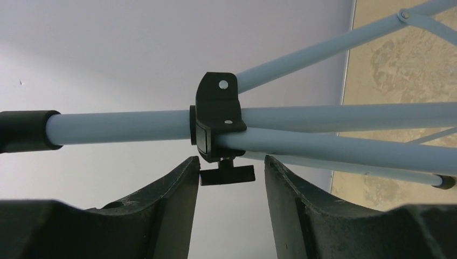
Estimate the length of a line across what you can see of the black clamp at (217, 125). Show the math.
Actual span ≈ 6.8 cm
Edge pixels: (208, 72), (227, 183)
Span in the image = √((227 − 208)² + (183 − 72)²) = 113 px
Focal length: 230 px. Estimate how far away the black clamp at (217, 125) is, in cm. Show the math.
Depth = focal length × actual span ÷ span in the image = 230 × 6.8 ÷ 113 = 13.8 cm
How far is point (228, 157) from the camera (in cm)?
13.2
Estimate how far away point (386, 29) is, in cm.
16.4
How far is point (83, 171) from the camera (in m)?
0.549
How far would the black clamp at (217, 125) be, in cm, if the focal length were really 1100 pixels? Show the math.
Depth = focal length × actual span ÷ span in the image = 1100 × 6.8 ÷ 113 = 66.2 cm
